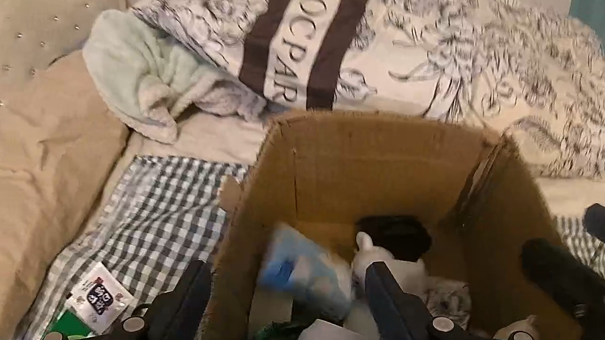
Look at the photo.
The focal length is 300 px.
Input: Edge to edge, how wide is the blue-white tissue pack?
Output: 4.1 centimeters.
Input: Work out how far the blue-white tissue pack at (299, 268) is from the green packet at (69, 324).
Output: 20.2 centimeters.
Input: How far back from the lens is the blue-white tissue pack?
Output: 18.7 centimeters.
